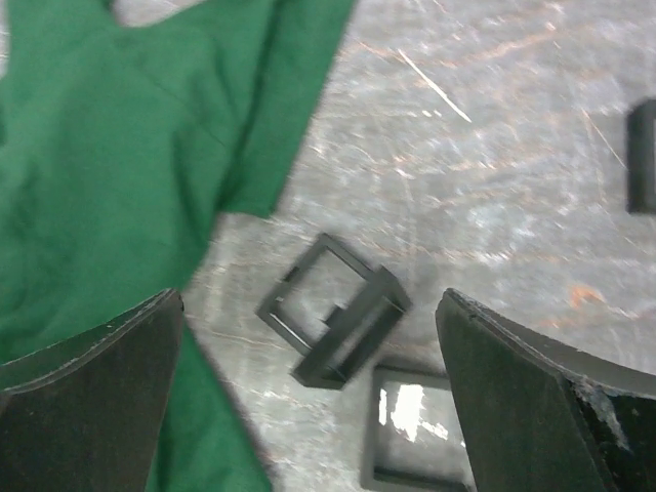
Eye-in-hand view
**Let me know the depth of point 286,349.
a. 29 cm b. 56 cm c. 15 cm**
a. 29 cm

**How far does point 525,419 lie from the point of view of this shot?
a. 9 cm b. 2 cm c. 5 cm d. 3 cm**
a. 9 cm

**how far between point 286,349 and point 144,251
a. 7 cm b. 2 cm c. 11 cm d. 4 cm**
c. 11 cm

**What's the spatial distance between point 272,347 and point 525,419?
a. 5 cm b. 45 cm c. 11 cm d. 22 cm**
d. 22 cm

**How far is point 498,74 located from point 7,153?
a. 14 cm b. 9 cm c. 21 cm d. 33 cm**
d. 33 cm

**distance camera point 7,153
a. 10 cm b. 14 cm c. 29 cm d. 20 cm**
c. 29 cm

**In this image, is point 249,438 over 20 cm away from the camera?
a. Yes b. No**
a. Yes

